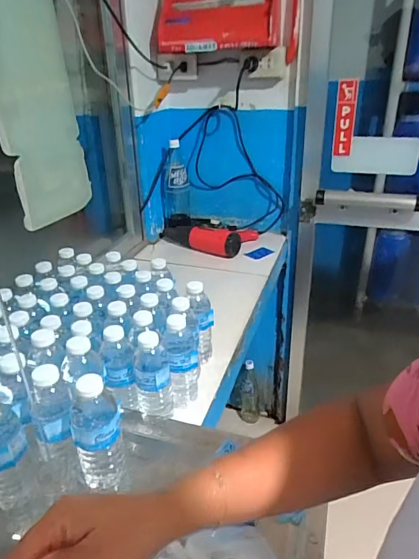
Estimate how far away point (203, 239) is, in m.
1.322
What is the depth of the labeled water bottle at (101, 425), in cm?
54.0
